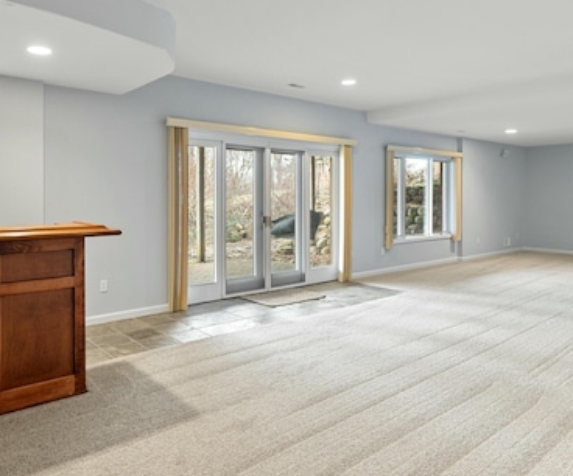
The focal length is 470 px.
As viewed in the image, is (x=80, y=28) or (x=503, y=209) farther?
(x=503, y=209)

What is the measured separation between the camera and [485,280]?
7.31 meters

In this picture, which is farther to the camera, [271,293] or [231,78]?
[271,293]

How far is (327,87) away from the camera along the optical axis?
18.6ft

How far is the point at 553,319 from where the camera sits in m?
5.08

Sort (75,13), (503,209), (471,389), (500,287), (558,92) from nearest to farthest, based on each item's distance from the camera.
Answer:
(75,13) < (471,389) < (558,92) < (500,287) < (503,209)

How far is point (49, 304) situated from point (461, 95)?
217 inches

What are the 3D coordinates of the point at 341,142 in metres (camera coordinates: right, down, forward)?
(0.75, -1.38, 6.69)

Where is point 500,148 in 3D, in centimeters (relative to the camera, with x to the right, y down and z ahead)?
(443, -193, 1027)

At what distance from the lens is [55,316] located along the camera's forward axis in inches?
112

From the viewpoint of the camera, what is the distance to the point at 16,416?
8.68ft

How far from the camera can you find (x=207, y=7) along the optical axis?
3147 mm

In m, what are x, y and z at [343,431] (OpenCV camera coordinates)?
(0.28, 1.01, 2.62)

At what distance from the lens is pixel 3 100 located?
375cm

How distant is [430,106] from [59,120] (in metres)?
4.80

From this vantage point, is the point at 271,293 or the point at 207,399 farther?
the point at 271,293

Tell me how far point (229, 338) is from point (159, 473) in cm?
203

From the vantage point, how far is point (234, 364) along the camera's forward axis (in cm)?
355

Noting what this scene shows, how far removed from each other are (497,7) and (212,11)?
1990 mm

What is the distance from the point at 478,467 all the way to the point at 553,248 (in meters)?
9.76

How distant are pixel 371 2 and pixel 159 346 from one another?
3.09m

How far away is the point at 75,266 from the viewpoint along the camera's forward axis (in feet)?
9.53

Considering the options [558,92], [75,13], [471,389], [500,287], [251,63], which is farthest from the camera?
[500,287]
